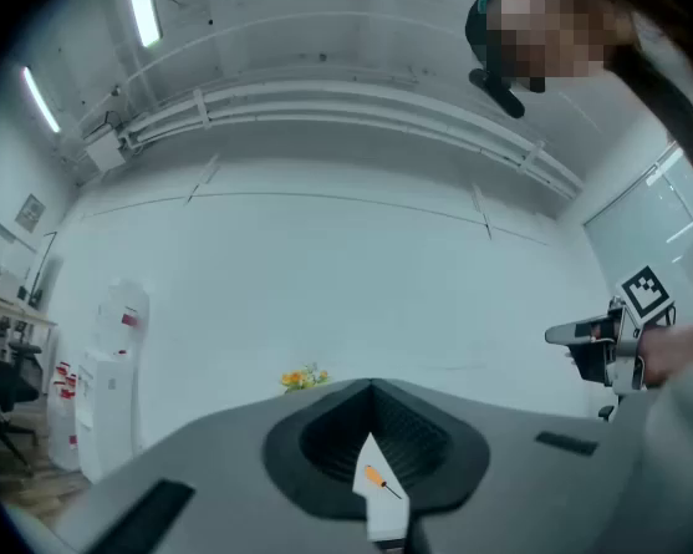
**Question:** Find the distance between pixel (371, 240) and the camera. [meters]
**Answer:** 1.054 m.

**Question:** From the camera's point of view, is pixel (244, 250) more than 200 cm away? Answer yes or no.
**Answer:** No.

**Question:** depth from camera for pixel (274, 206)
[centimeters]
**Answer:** 114.0 cm.

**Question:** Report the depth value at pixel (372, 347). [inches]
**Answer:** 32.3 in.

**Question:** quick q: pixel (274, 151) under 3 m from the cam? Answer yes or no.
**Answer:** Yes.

